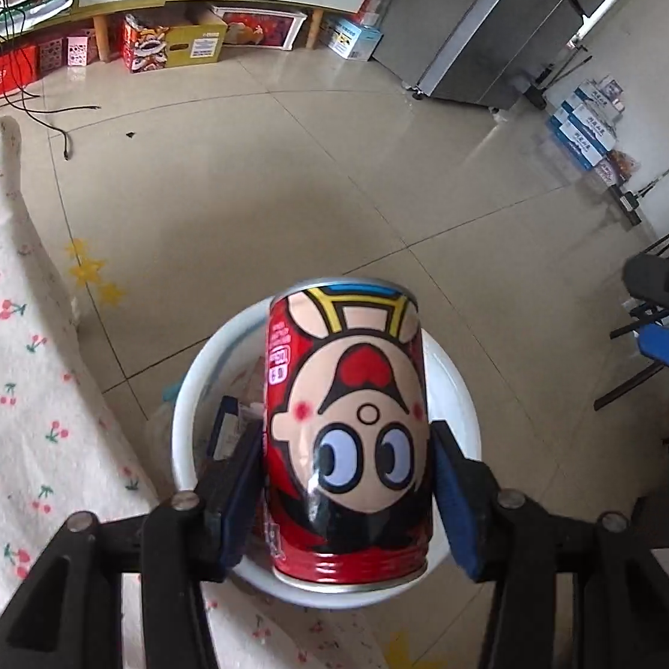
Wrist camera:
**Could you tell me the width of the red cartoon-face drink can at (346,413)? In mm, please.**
45 mm

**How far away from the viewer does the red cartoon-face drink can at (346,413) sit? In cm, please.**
9.0 cm

